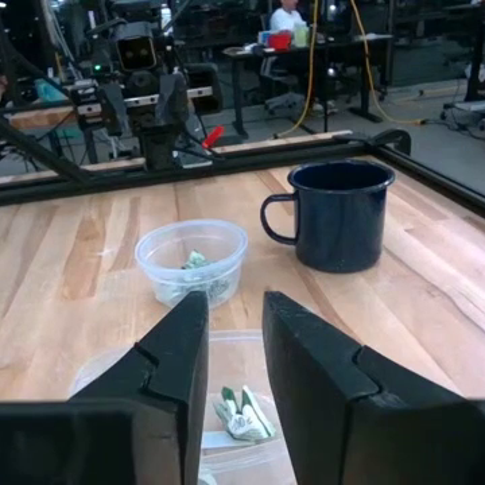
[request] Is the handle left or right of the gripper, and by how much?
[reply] 0.069 m right
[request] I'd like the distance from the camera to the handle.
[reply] 0.455 m
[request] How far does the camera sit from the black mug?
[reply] 0.397 m
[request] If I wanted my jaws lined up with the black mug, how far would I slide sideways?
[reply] 0.111 m right
